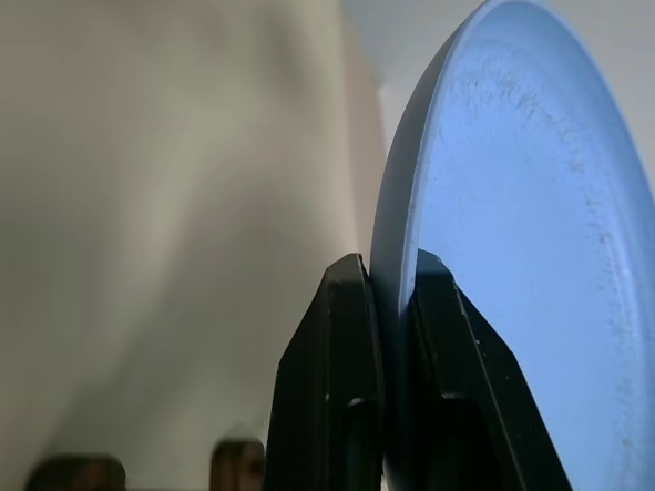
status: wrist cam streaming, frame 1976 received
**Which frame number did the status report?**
It reported frame 1976.

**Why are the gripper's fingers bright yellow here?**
They aren't yellow; the gripper's fingers are black.

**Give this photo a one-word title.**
Gripped

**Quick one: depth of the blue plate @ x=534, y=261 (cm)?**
approx. 16.1 cm

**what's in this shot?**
Black gripper fingers are pinching the rim of a light blue plate or shallow dish, with a blurry pale surface behind and two small brown objects at the bottom edge.

